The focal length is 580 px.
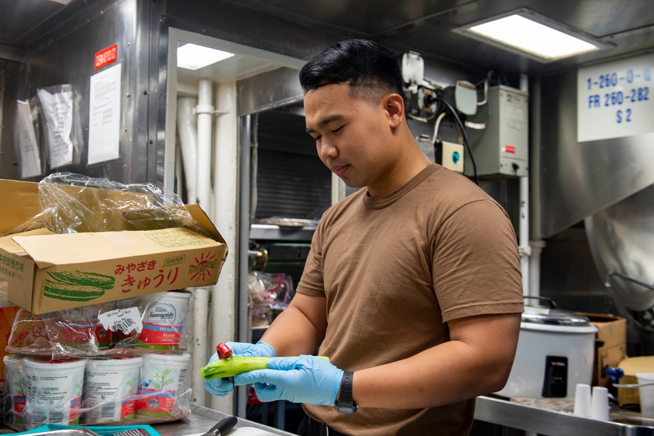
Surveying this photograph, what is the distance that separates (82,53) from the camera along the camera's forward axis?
7.48 feet

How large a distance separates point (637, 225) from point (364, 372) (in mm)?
2374

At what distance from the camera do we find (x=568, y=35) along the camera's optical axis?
8.68 feet

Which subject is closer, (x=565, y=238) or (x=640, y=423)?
(x=640, y=423)

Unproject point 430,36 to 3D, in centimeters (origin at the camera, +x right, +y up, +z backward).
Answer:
(49, 85, -271)

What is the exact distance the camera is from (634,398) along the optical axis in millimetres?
2285

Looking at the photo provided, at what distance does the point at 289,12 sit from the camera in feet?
7.73

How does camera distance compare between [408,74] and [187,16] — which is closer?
[187,16]

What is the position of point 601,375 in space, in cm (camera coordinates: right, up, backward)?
(117, -67, -246)

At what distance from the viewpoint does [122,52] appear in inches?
80.8

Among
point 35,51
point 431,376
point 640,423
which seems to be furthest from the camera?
point 35,51

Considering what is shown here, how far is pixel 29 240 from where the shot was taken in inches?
48.9

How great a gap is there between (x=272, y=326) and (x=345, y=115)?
0.63 metres

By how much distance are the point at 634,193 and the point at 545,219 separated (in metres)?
0.50

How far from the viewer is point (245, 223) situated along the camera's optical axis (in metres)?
2.85

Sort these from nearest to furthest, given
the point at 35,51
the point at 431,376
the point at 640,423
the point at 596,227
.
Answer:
the point at 431,376
the point at 640,423
the point at 35,51
the point at 596,227

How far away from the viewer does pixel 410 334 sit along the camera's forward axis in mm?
1319

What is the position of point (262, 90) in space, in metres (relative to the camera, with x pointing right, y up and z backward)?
(-0.31, 0.62, -2.79)

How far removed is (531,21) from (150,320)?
6.60 feet

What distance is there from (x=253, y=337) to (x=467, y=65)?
1.91 metres

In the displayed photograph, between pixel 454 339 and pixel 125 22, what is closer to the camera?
pixel 454 339

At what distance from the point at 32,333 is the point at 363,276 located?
773 millimetres

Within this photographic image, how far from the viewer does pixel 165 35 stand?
204cm
